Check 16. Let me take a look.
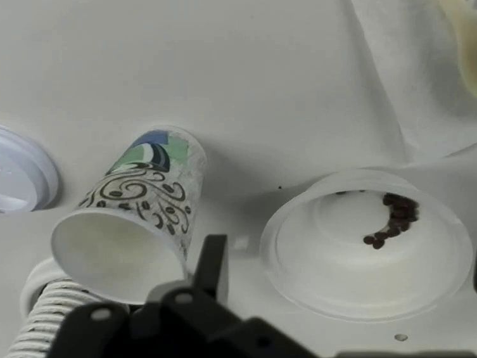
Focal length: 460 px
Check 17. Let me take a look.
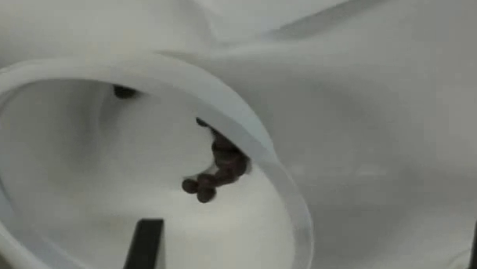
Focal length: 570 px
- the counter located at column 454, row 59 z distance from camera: 0.217 m
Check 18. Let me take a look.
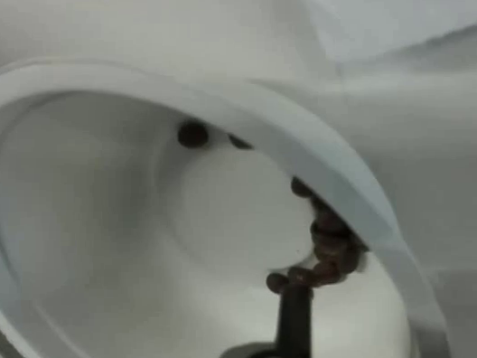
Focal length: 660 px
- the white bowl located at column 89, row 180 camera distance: 0.221 m
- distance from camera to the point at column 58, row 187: 0.216 m
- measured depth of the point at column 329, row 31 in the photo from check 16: 0.296 m
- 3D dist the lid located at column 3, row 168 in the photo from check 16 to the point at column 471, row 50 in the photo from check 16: 0.365 m
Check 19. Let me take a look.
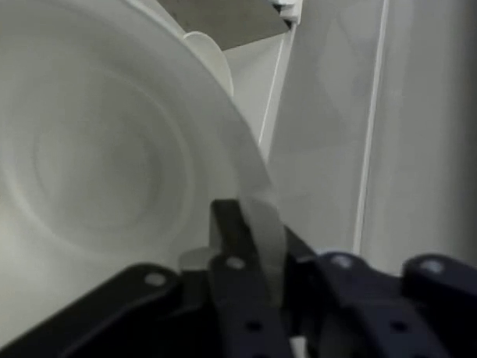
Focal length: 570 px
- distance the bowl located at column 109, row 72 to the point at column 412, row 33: 0.483 m
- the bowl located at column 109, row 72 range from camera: 0.172 m
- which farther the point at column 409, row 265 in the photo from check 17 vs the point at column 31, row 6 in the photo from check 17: the point at column 409, row 265 in the photo from check 17
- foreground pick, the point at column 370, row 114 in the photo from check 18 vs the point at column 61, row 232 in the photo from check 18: the point at column 370, row 114 in the photo from check 18
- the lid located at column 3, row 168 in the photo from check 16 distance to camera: 0.401 m
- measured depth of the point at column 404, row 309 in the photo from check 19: 0.113 m
